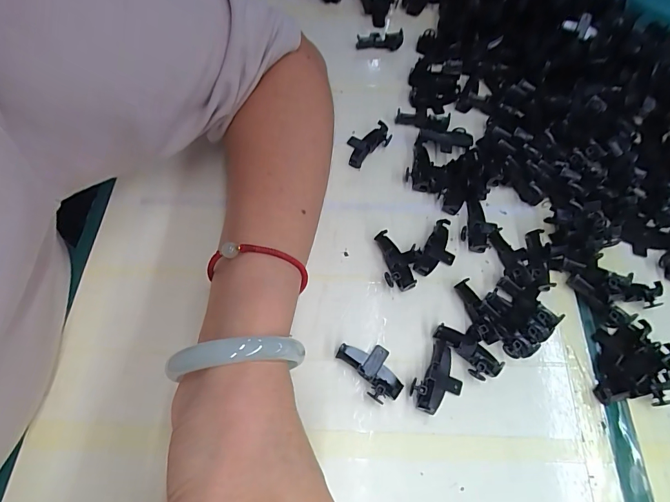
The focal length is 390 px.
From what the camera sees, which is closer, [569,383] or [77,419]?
[77,419]

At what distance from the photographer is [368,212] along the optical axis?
28.3 centimetres

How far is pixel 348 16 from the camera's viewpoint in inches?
15.02

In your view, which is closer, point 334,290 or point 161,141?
point 161,141

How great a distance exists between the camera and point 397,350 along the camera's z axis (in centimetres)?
23.9

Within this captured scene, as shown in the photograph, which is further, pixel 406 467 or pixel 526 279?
pixel 526 279

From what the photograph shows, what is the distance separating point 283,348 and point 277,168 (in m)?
0.10

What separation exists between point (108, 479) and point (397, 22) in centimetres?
41.4

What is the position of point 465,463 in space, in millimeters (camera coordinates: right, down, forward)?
(71, 116, 215)

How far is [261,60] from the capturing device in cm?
22.0

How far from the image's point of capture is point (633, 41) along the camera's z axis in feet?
1.03

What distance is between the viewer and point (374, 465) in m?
0.21

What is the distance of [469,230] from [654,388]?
13.8 cm

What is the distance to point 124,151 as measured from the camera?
22.3cm

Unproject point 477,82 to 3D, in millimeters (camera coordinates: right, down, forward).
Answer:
(123, -144, 338)

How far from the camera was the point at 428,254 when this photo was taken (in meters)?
0.26

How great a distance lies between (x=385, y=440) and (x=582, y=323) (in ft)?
0.48

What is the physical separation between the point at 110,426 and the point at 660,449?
0.30m

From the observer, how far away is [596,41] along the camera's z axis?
1.042 feet

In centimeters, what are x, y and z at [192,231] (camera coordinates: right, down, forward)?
(-9.7, -1.3, 26.7)

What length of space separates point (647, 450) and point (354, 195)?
23.2cm
